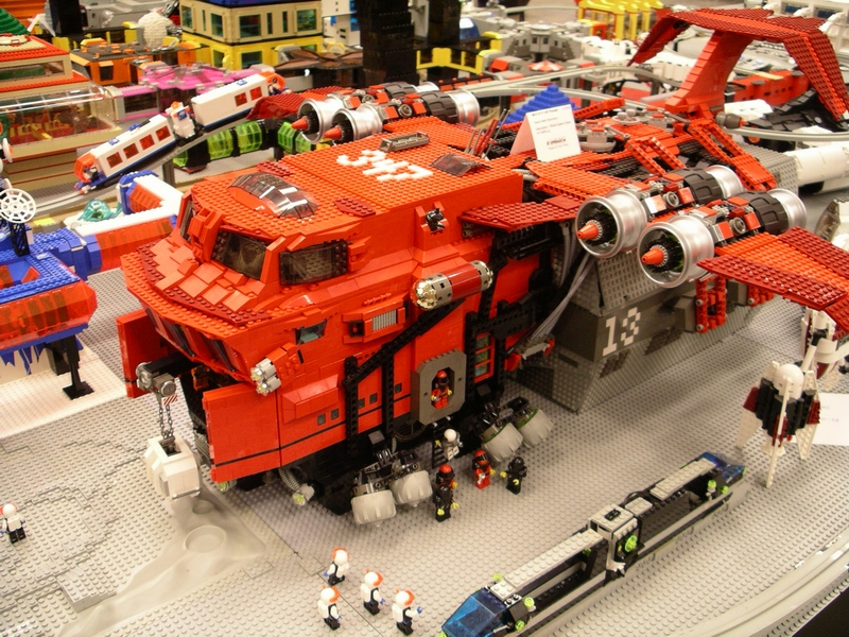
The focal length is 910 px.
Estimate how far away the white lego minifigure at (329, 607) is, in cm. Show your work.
Edge pixels: (329, 585), (331, 629)
Physical size ≈ 4.0 cm
Size in pixels = √((331 − 329)² + (629 − 585)²) = 44 px
Depth = focal length × physical size / size in pixels = 910 × 4.0 / 44 = 82.7 cm
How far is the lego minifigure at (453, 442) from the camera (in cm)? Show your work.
Edge pixels: (449, 428), (449, 460)
Physical size ≈ 3.5 cm
Size in pixels = 460 − 428 = 32 px
Depth = focal length × physical size / size in pixels = 910 × 3.5 / 32 = 99.5 cm
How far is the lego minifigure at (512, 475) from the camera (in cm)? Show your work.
Edge pixels: (515, 456), (515, 494)
Physical size ≈ 4.3 cm
Size in pixels = 494 − 456 = 38 px
Depth = focal length × physical size / size in pixels = 910 × 4.3 / 38 = 103.0 cm
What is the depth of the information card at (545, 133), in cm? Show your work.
Edge pixels: (510, 151), (578, 136)
Physical size ≈ 7.8 cm
Size in pixels = √((578 − 510)² + (151 − 136)²) = 70 px
Depth = focal length × physical size / size in pixels = 910 × 7.8 / 70 = 101.4 cm
